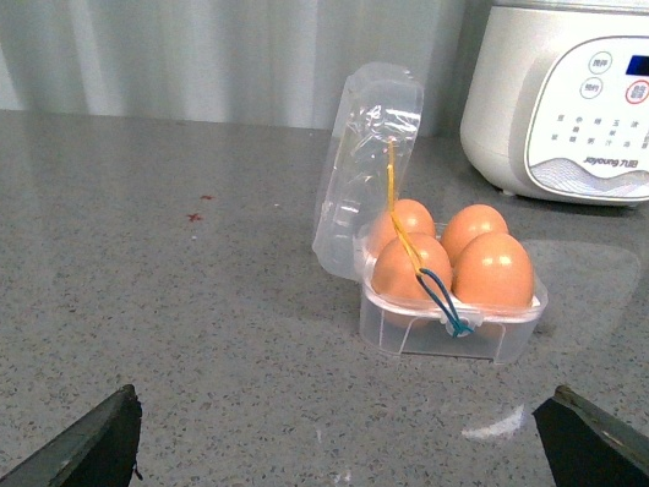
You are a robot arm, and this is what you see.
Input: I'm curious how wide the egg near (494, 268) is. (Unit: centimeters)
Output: 4.0
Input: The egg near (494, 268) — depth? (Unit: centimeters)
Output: 25.1
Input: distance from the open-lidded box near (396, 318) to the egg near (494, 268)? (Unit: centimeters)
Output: 5.6
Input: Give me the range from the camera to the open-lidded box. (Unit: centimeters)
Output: 25.5
